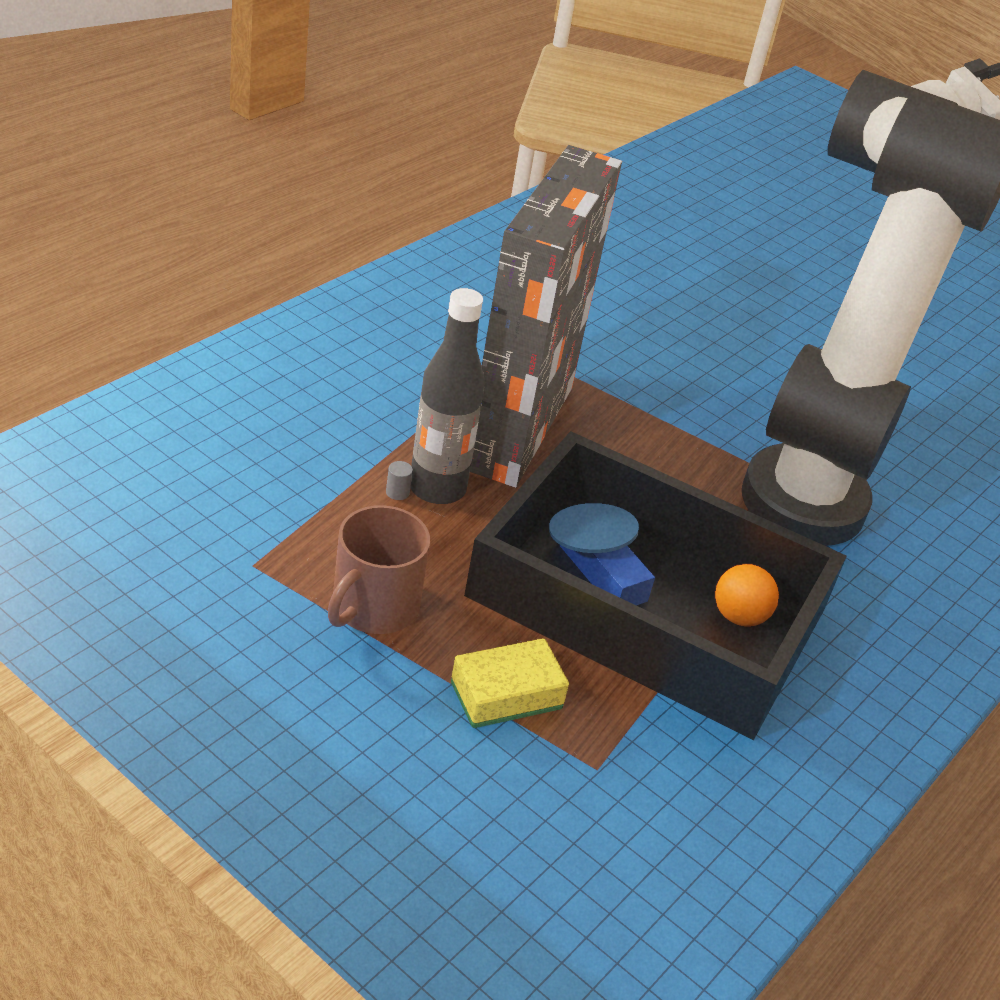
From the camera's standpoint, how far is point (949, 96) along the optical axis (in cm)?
161.7

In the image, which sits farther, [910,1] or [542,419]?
[910,1]

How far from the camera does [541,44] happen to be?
390.2 cm

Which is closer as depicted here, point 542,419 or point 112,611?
point 112,611

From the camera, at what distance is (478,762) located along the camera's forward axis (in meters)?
1.217

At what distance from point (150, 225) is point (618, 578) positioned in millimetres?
1909

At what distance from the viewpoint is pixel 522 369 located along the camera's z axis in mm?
1398

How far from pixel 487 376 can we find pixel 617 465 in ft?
0.516

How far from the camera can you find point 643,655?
50.74 inches

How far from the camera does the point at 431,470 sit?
142.8cm

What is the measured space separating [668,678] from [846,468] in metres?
0.314

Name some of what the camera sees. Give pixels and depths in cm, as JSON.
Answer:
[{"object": "coaster", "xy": [593, 528], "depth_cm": 138.5}, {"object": "cylinder", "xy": [399, 480], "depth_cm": 143.3}]

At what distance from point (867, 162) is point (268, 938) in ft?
3.978

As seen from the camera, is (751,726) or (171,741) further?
(751,726)

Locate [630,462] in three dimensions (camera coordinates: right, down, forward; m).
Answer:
(0.130, -0.037, 1.430)

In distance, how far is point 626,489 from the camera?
1.442 meters

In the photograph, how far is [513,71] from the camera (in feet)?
12.303

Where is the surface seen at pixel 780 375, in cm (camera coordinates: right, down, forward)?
(33.6, -14.9, 171.8)
